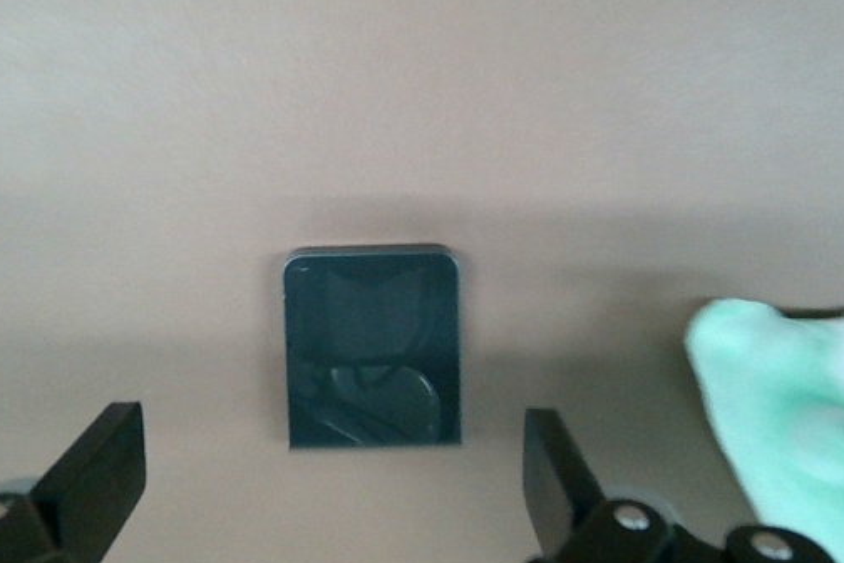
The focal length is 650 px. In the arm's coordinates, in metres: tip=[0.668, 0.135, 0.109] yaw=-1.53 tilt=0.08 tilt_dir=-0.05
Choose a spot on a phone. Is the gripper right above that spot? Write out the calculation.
Phone: at (374, 346)
Where the gripper would land: (353, 316)
Error right in the picture ≈ 0.010 m
Error up in the picture ≈ -0.012 m
Picture right, in the arm's axes = (cos(yaw), sin(yaw)) = (cos(-1.53), sin(-1.53)) = (0.041, -0.999)
Picture up, in the arm's axes = (-sin(yaw), cos(yaw)) = (0.999, 0.041)
Move = error right · picture right + error up · picture up = 0.010 · (0.041, -0.999) + (-0.012) · (0.999, 0.041) = (-0.012, -0.010) m
Target = tip + move = (0.668, 0.135) + (-0.012, -0.010) = (0.656, 0.125) m
Distance to move = √((-0.012)² + (-0.010)²) = 0.016 m
Lined up (within 0.02 m)? 0.016 < 0.02, so yes
